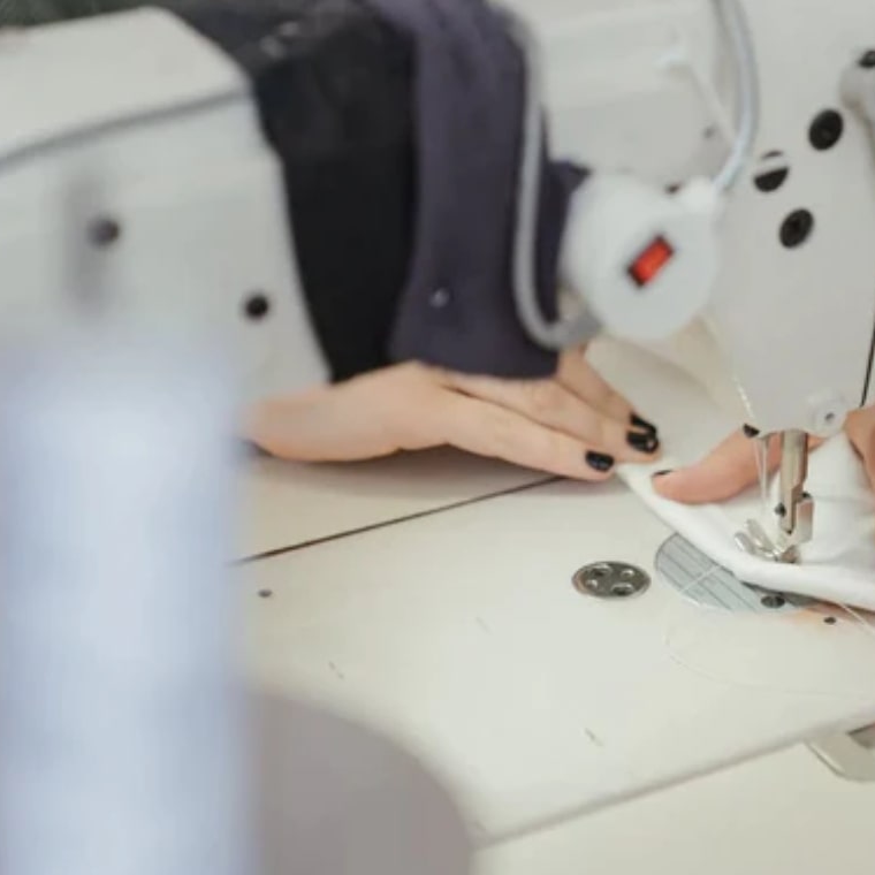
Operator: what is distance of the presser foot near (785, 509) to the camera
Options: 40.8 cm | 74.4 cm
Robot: 74.4 cm
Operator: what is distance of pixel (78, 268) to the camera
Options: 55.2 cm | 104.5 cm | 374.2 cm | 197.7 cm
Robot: 55.2 cm
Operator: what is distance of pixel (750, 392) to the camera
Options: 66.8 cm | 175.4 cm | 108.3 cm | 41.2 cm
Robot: 66.8 cm
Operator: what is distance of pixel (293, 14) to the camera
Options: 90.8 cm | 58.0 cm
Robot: 58.0 cm
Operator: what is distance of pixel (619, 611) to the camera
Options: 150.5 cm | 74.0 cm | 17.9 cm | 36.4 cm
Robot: 74.0 cm
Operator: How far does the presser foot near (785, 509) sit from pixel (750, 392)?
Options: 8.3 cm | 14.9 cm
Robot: 8.3 cm
